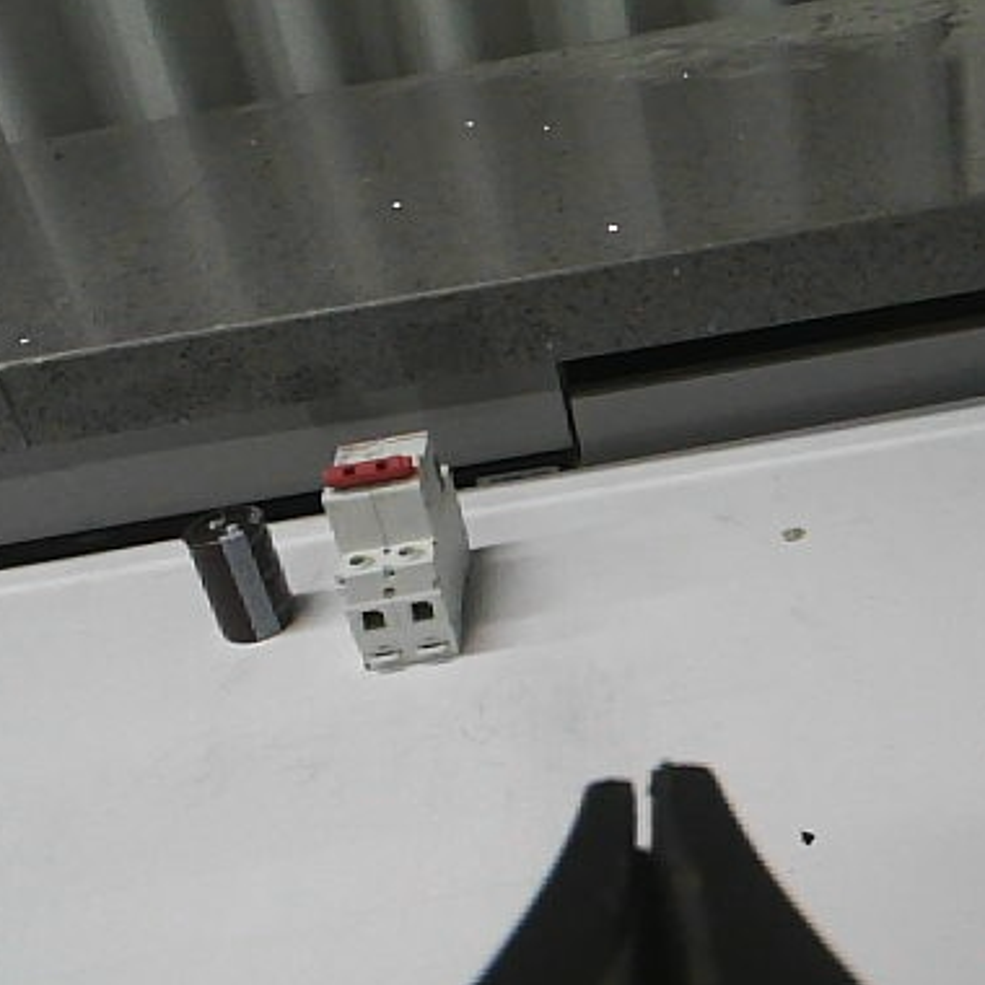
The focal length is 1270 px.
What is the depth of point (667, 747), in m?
0.404
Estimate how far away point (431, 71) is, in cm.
108.9
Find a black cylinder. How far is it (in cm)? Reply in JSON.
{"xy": [234, 553], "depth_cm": 48.2}
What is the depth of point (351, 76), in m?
1.098
